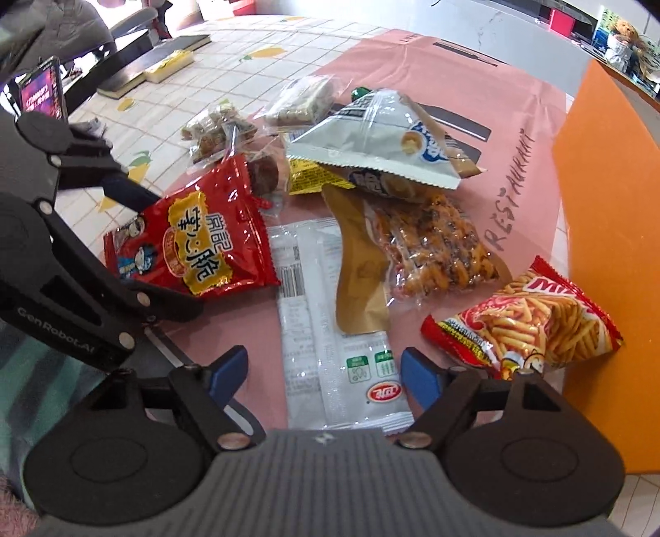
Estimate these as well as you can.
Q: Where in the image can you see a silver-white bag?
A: [380, 141]
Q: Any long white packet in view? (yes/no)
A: yes
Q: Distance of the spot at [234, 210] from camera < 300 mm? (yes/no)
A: yes
